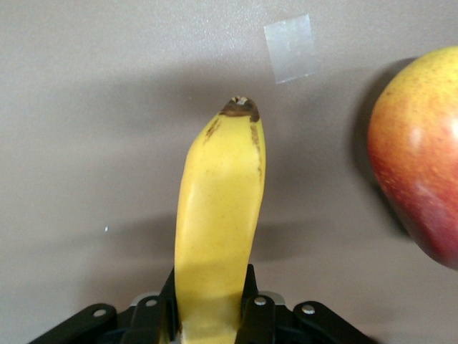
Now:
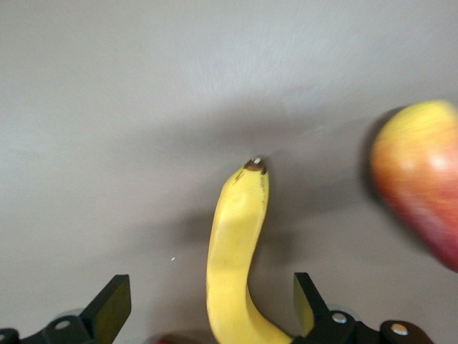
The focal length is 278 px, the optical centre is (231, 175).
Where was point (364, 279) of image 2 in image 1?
[336, 264]
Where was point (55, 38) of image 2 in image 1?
out of view
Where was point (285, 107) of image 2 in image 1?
[266, 41]
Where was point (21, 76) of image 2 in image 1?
out of view
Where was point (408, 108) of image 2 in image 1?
[428, 55]
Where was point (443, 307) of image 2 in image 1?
[412, 293]
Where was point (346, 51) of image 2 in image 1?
out of view
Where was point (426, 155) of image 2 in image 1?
[449, 117]
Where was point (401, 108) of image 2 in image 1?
[412, 59]
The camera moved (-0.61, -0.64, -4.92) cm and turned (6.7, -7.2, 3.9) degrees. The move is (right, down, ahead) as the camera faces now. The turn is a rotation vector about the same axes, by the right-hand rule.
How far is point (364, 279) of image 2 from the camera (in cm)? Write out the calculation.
Match in image 1: (336, 264)
Lens distortion: small
Without the rotation = (336, 264) rotated by (-6.7, 7.2, -3.9) degrees = (392, 299)
Shift in x = 392 - 364 = 28 px
Pixels from centre = 392 - 231 = 161 px
Depth = (focal length × move right - pixels from centre × move ahead) / shift = (278 × (-0.61) - 161 × (-4.92)) / 28 = (-169.58 - (-792.12)) / 28 = 622.54 / 28 = 22.2 cm
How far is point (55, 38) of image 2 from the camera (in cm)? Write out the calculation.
Match in image 1: out of view, so can't triangulate
Estimated depth ≈ 19.6 cm
